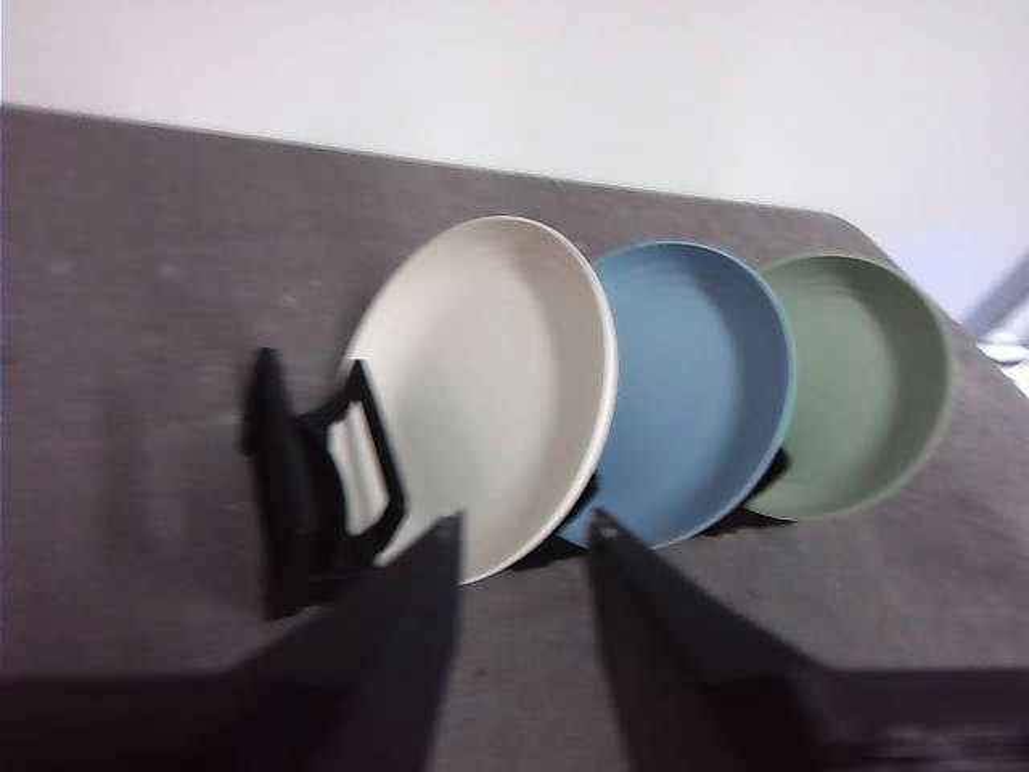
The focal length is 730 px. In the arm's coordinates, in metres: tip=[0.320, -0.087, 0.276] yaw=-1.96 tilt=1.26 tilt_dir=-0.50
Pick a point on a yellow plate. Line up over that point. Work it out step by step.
Yellow plate: at (491, 394)
Going straight down, the gripper lands: below the picture
Error right in the picture ≈ 0.034 m
Error up in the picture ≈ 0.229 m
Picture right, in the arm's axes = (cos(yaw), sin(yaw)) = (cos(-1.96), sin(-1.96)) = (-0.379, -0.925)
Picture up, in the arm's axes = (-sin(yaw), cos(yaw)) = (0.925, -0.379)
Move = error right * picture right + error up * picture up = 0.034 * (-0.379, -0.925) + 0.229 * (0.925, -0.379) = (0.199, -0.118) m
New position = tip + move = (0.320, -0.087) + (0.199, -0.118) = (0.519, -0.205) m
Distance to move = sqrt(0.199^2 + (-0.118)^2) = 0.231 m
Lined up already (within 0.02 m)? 0.231 >= 0.02, so no
